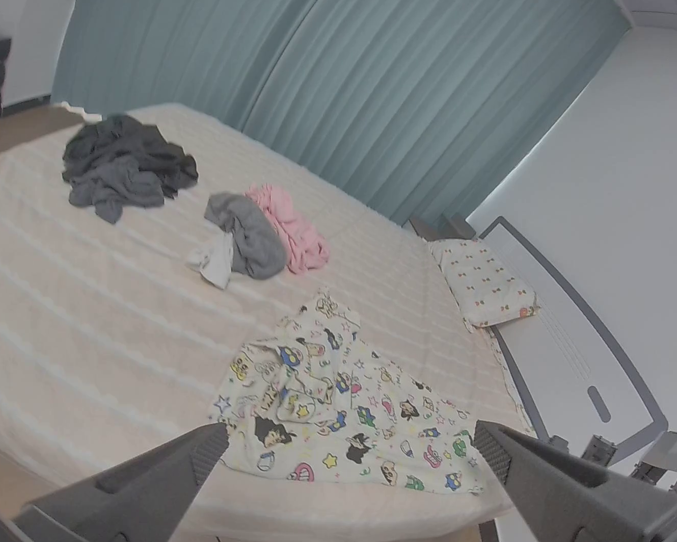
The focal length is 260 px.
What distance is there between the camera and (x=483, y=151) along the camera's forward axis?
1.600 metres

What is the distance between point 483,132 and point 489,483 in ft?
6.214

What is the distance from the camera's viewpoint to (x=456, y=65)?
1.290m

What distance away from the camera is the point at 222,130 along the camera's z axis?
1154mm

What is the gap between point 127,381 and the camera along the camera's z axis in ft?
0.940

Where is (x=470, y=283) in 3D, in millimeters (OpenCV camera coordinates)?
(648, 54, 1205)

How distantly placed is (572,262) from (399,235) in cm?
90.1

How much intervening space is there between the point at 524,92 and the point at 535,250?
1095mm

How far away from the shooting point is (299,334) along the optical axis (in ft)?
1.689

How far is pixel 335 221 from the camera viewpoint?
1074 mm

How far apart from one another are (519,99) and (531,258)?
3.614ft

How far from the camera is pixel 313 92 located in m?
1.412

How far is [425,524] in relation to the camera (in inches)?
14.08

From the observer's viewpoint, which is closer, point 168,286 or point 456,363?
point 168,286

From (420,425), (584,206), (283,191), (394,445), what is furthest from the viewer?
(584,206)

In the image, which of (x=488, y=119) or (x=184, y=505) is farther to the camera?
(x=488, y=119)

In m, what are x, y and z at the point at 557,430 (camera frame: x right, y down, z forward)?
(0.853, 0.603, 0.715)

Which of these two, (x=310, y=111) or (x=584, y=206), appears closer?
(x=584, y=206)

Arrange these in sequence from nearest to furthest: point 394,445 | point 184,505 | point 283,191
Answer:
point 184,505, point 394,445, point 283,191

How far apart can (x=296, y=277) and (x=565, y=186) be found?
159.0 cm

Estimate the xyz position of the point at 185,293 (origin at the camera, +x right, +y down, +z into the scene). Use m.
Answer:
(-0.282, 0.037, 0.448)

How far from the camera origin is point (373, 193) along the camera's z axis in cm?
178.4

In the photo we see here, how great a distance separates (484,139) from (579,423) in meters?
1.711
